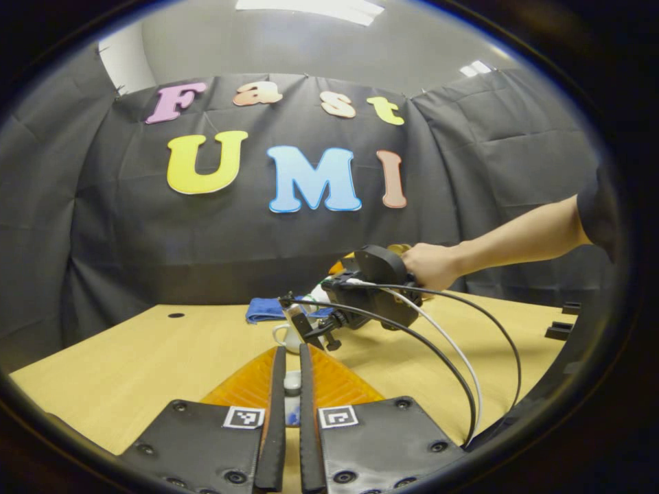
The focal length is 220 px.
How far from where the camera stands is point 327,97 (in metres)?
0.95

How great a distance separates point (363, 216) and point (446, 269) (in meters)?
0.65

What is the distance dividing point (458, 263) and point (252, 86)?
129.2 cm

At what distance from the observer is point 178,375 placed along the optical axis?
0.24m

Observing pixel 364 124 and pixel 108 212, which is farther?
pixel 364 124

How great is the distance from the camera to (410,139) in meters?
1.06

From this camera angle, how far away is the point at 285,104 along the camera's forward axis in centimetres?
87.2

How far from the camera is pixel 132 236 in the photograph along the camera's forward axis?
0.60m

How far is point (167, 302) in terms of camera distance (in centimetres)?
67.2

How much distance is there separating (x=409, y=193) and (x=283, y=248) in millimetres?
688

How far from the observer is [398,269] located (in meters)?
0.27

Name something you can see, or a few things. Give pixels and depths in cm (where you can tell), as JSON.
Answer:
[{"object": "teapot lid", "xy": [292, 383]}, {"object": "blue cloth", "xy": [266, 310], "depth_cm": 61.2}]

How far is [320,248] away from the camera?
2.762ft

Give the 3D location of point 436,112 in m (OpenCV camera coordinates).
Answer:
(0.747, -0.950, 1.022)

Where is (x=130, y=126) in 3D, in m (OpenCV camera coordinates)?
(-0.965, -0.741, 0.597)

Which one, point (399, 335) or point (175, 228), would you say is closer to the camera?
point (399, 335)

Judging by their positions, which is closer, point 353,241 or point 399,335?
point 399,335

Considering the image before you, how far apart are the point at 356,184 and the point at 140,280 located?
102.6 centimetres
